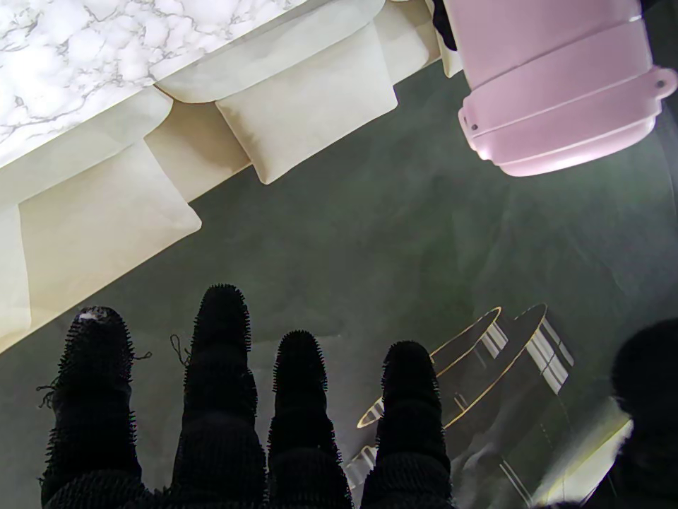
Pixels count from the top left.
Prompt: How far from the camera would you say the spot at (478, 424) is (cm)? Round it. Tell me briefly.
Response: Along the camera's viewing axis, the spot at (478, 424) is 76 centimetres out.

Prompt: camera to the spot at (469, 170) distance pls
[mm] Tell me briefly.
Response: From the viewpoint of this photo, the spot at (469, 170) is 834 millimetres away.

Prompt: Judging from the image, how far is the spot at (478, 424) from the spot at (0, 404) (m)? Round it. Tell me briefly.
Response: The distance of the spot at (478, 424) from the spot at (0, 404) is about 0.77 metres.

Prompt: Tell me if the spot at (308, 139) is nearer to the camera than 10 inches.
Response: no

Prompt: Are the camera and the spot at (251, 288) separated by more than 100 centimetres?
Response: no

